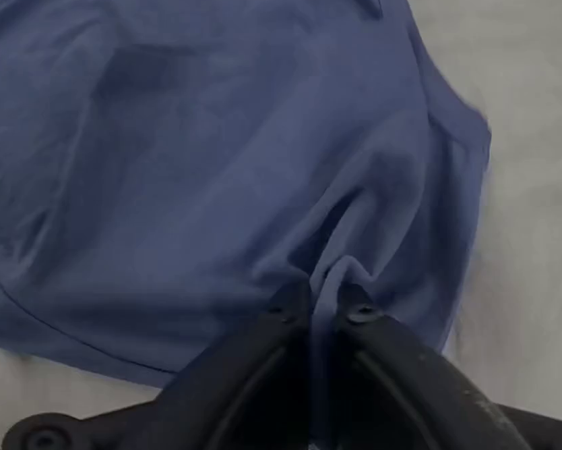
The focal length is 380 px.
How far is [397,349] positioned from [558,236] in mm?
92

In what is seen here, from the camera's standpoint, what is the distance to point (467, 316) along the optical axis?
0.411 feet

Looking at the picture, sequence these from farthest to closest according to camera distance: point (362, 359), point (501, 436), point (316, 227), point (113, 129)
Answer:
point (113, 129), point (316, 227), point (362, 359), point (501, 436)

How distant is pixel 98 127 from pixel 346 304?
5.96 inches

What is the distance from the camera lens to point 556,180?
12.7 centimetres

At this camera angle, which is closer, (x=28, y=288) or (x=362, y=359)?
(x=362, y=359)

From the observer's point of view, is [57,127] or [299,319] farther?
[57,127]

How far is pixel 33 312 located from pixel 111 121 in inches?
3.94

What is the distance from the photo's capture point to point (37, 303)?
0.148 meters

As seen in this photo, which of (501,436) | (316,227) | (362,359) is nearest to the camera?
(501,436)

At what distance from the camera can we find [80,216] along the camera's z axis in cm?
16.2

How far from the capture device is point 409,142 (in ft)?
0.453

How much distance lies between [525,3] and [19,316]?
307 mm

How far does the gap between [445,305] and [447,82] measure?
0.326 feet

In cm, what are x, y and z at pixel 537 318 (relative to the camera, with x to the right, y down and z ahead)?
(8.8, 3.9, 11.5)

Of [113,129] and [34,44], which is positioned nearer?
[113,129]

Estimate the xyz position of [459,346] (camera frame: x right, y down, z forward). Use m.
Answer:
(0.060, 0.046, 0.122)

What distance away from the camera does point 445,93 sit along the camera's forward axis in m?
0.150

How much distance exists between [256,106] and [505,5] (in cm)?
15.2

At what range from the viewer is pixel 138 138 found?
17.3 centimetres

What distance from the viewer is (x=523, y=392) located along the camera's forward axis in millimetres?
110

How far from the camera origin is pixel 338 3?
0.591 ft

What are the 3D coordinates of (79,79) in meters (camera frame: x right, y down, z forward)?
(-0.122, -0.077, 0.197)
